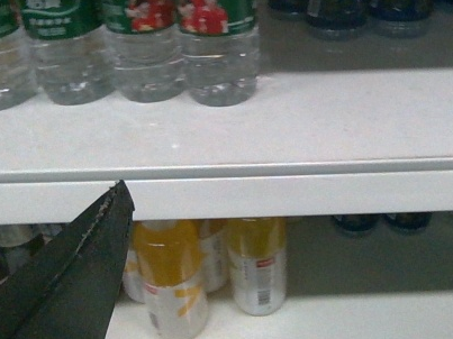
Find the gripper displacement, left-right and up-down in the camera view, that aligns it with the yellow bottle at column 166, row 244. Measure in centimeters. Answer in JSON. Positive means right and up.
Answer:
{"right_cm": -10.9, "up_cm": -27.0}
Give the depth of the yellow bottle at column 166, row 244 relative to the camera. Measure in centimeters. Answer in JSON.
Answer:
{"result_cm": 43.8}
